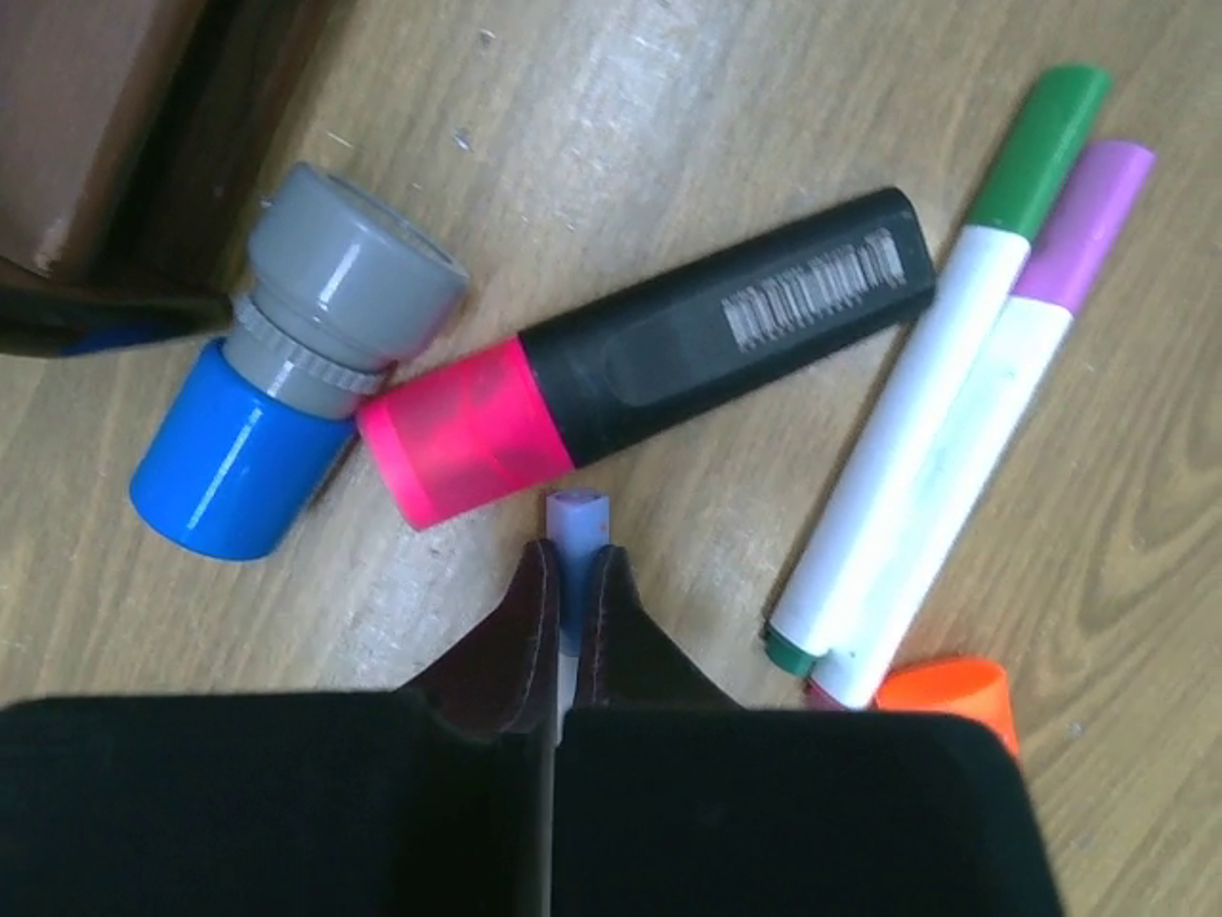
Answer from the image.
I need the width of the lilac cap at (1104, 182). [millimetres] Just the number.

12

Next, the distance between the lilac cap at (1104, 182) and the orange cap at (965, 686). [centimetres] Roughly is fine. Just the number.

10

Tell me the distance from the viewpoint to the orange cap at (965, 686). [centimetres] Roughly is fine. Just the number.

15

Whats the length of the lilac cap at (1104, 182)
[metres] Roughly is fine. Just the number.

0.03

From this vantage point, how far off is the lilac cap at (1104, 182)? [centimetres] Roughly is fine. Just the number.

13

